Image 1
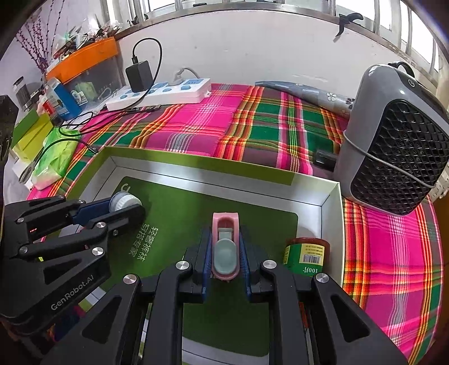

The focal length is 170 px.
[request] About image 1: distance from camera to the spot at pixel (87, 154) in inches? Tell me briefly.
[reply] Its depth is about 8.8 inches.
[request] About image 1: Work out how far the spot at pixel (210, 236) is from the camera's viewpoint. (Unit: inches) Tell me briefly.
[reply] About 4.2 inches from the camera.
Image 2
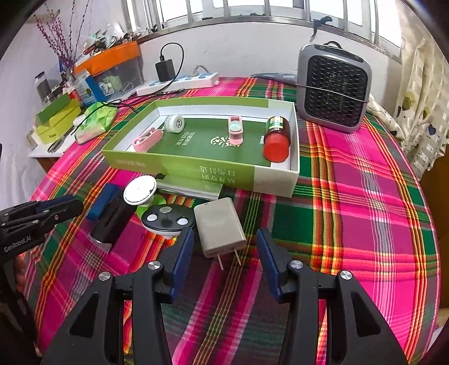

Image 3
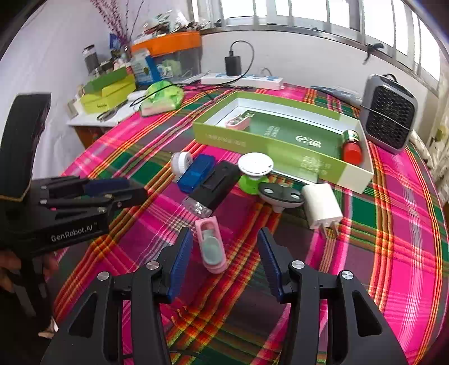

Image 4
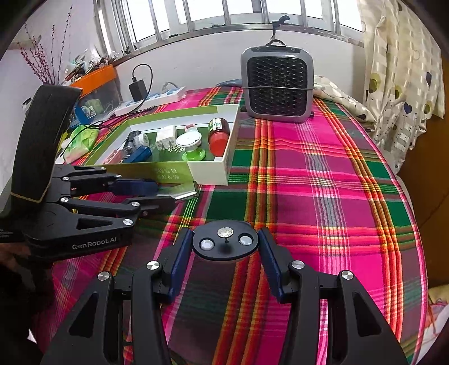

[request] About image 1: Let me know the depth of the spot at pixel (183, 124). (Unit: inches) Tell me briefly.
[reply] Maybe 9.2 inches.
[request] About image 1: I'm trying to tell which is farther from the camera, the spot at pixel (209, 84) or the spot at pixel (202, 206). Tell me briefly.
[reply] That's the spot at pixel (209, 84).
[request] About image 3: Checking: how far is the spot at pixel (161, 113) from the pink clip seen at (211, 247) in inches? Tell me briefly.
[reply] Around 13.5 inches.
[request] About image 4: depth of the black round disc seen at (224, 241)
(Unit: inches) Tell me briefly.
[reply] 4.2 inches, roughly.
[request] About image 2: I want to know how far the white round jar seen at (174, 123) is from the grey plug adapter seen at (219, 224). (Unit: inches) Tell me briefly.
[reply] My estimate is 6.6 inches.
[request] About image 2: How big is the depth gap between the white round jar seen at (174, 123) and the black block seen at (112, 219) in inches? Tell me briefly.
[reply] The white round jar seen at (174, 123) is 3.4 inches farther back.
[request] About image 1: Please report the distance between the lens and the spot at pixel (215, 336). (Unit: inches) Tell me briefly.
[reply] That's 3.3 inches.
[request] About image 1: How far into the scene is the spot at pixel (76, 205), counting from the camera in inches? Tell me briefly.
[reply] The spot at pixel (76, 205) sits about 4.1 inches away.
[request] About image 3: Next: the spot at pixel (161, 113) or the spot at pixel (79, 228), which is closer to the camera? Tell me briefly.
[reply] The closer one is the spot at pixel (79, 228).
